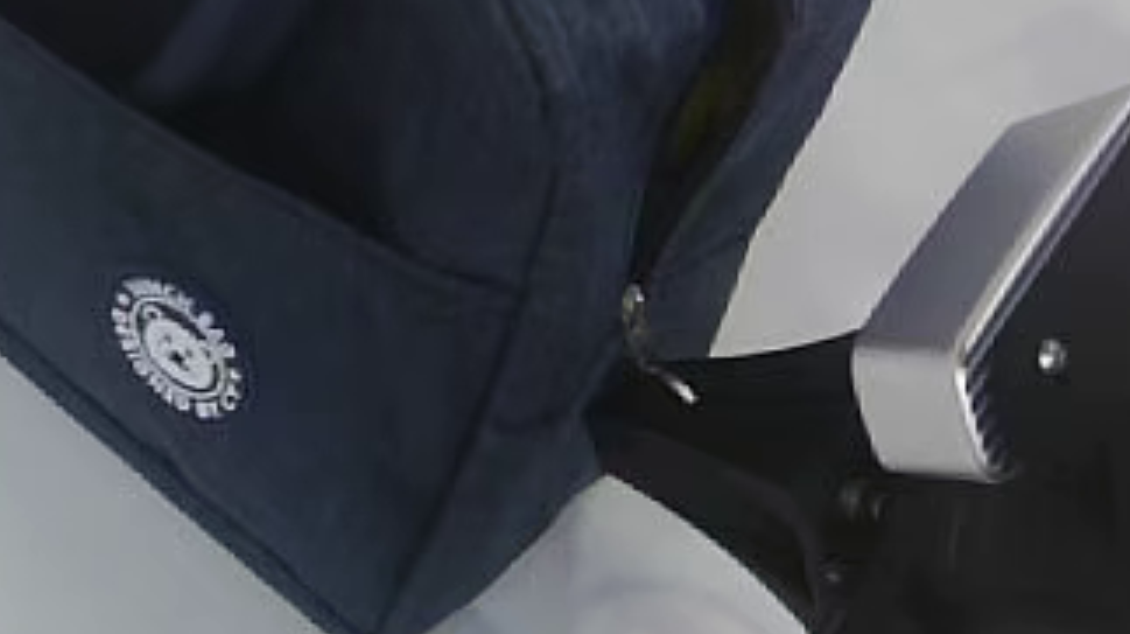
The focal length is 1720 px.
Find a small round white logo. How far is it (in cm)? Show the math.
Location: (180, 348)
Edges: (120, 290), (236, 406)
Size in the image = √((236 − 120)² + (406 − 290)²) = 164 px
Real size ≈ 3.4 cm
Distance from the camera = focal length × real size / size in the image = 1720 × 3.4 / 164 = 35.7 cm
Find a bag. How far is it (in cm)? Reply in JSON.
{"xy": [327, 43], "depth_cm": 28.6}
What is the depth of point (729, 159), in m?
0.320
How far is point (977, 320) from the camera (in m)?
0.237
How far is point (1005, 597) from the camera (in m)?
0.264
